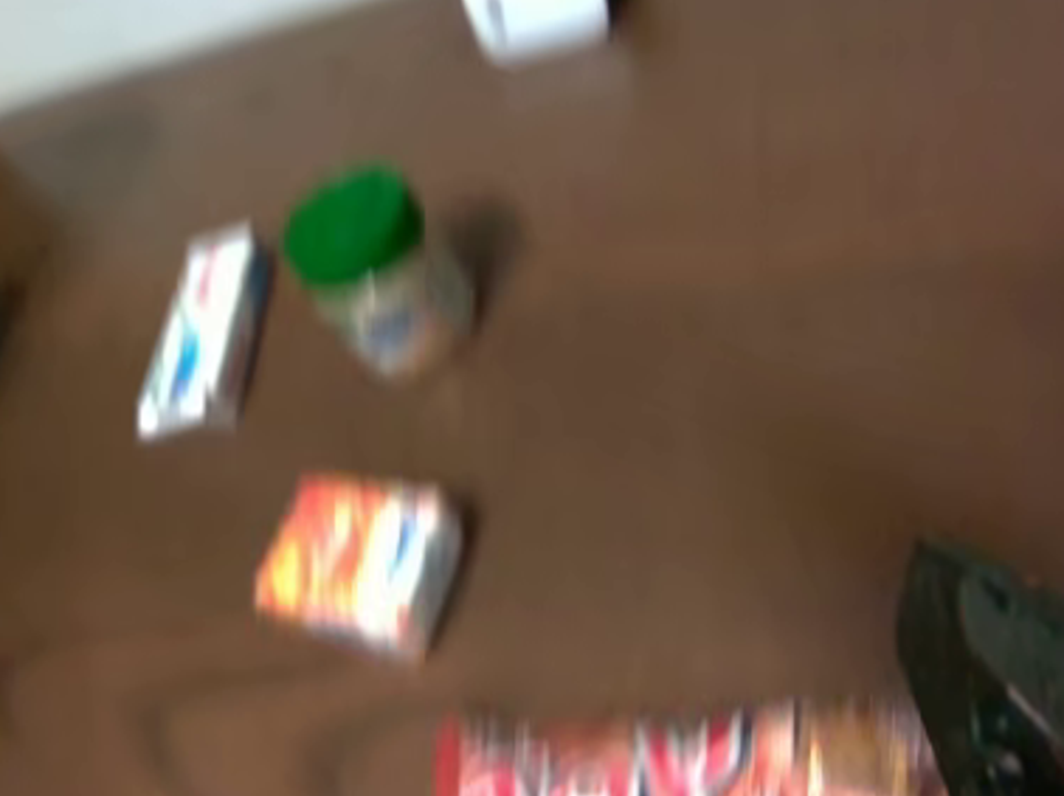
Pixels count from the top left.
Reading the picture as a north-up map, is the snack wrapper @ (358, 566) further south than the green-lidded jar?

yes

If only the right half of the picture were kept, would the snack wrapper be cropped out?

yes

Between the snack wrapper and the image centre, which has the larger pixel x-coordinate, the object or the centre?

the centre

